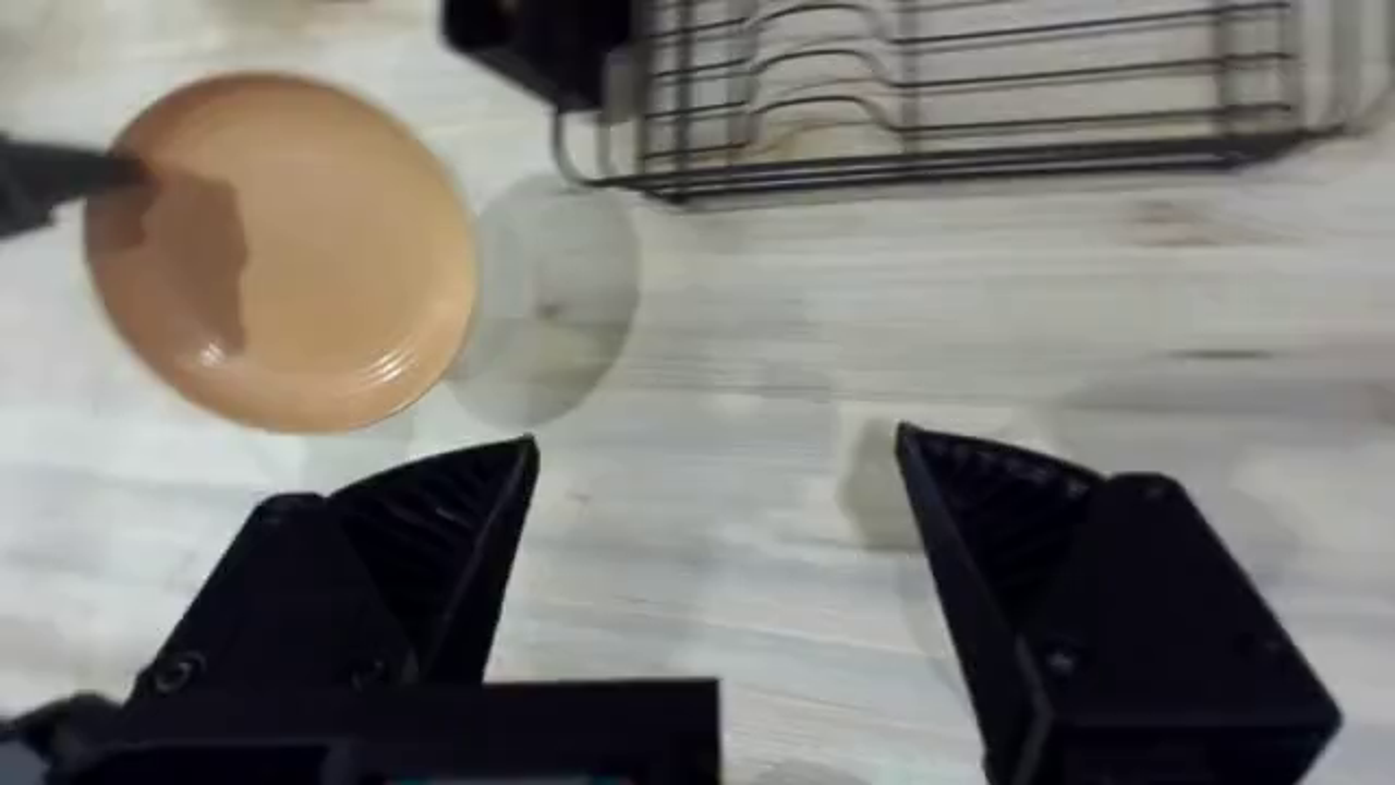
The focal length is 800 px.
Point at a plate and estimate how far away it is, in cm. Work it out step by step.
Location: (284, 260)
Edge pixels: (135, 187), (462, 333)
Apparent size = √((462 - 135)² + (333 - 187)²) = 358 px
True size ≈ 18.7 cm
Depth = focal length × true size / apparent size = 800 × 18.7 / 358 = 41.8 cm
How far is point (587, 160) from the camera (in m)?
0.56
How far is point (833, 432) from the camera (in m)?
0.49
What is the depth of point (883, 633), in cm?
47.0
